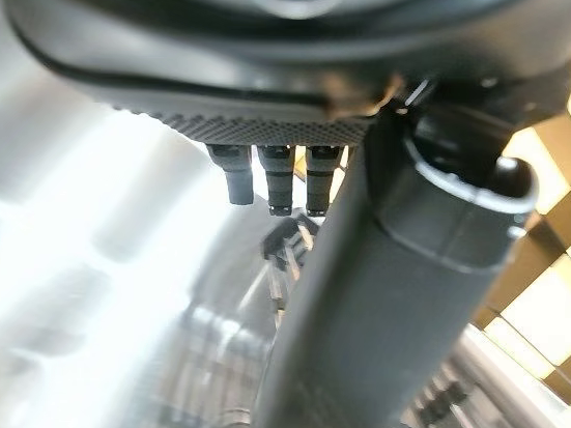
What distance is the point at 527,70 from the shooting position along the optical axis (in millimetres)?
49

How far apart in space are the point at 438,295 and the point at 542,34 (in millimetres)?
46

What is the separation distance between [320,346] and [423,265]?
1.33 inches

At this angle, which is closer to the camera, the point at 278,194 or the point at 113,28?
the point at 113,28

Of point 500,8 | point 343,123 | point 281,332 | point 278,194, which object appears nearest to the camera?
point 500,8

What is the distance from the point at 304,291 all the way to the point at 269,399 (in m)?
0.04

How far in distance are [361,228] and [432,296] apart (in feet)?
0.07

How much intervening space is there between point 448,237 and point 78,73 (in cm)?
6.7

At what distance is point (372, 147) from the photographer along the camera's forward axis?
0.06m

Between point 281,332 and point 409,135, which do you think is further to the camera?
point 281,332

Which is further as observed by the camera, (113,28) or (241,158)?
(241,158)

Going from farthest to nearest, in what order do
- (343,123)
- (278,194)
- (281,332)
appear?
(278,194) → (281,332) → (343,123)

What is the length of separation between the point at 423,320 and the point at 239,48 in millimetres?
60

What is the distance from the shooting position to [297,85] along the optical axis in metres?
0.05

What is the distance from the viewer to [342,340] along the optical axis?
0.232 ft

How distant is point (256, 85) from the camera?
0.176ft

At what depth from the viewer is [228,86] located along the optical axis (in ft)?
0.18

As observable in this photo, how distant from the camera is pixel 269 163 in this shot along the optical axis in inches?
5.91

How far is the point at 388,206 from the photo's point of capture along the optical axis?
5.5 centimetres

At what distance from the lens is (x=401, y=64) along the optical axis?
4.8 centimetres

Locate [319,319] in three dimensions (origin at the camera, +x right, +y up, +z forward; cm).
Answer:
(0.8, -2.5, 7.3)

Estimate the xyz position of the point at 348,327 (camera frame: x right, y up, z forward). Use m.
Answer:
(0.014, -0.026, 0.069)

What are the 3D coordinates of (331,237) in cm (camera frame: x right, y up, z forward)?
(1.0, -0.5, 6.9)
